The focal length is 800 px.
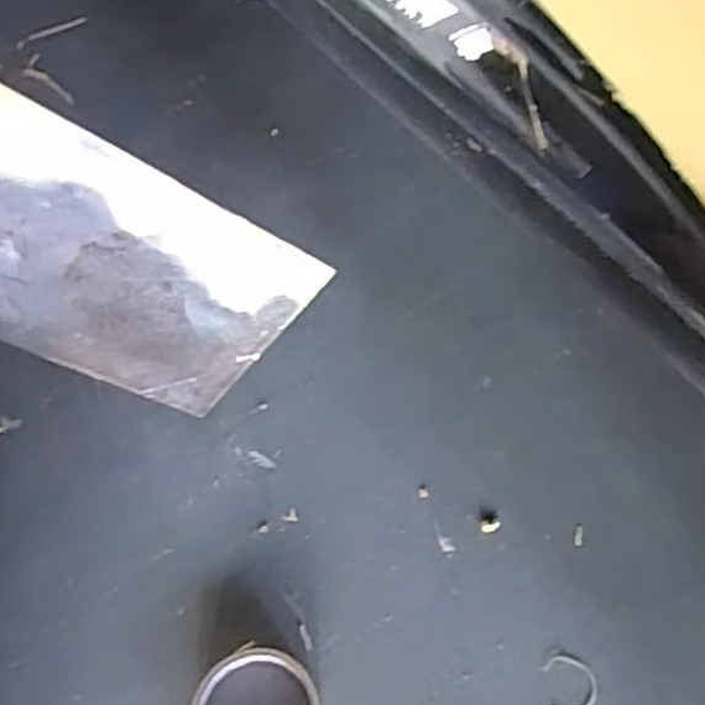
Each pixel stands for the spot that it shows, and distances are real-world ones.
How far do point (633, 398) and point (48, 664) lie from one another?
1.630 feet

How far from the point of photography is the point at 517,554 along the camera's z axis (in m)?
0.638

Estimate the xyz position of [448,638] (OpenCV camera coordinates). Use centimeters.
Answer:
(7.1, 20.6, 61.4)

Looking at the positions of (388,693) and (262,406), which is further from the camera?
(262,406)

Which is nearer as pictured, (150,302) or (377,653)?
(150,302)

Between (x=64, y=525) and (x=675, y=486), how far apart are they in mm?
478

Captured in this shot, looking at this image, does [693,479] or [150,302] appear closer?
[150,302]

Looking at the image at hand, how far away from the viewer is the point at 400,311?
73.4cm

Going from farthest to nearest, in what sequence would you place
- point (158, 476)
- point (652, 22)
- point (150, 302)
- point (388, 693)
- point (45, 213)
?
point (158, 476), point (388, 693), point (652, 22), point (150, 302), point (45, 213)

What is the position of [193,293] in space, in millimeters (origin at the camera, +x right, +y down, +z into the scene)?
(-58, -22, 295)

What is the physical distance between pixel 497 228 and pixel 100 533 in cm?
43.9

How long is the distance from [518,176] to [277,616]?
1.380ft

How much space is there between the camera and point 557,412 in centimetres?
69.1

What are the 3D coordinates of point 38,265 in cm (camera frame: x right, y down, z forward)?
(-10.7, -3.1, 27.8)

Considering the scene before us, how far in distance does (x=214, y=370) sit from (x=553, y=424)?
0.429 m

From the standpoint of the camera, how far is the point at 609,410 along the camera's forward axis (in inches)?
27.14

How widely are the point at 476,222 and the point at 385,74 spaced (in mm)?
427

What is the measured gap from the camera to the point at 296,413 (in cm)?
69.2

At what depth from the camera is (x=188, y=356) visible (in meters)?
0.317

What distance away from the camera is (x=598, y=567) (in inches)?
24.78

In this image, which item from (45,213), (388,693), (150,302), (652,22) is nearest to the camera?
(45,213)

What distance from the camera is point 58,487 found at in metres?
0.659

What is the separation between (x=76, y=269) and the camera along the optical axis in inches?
11.05
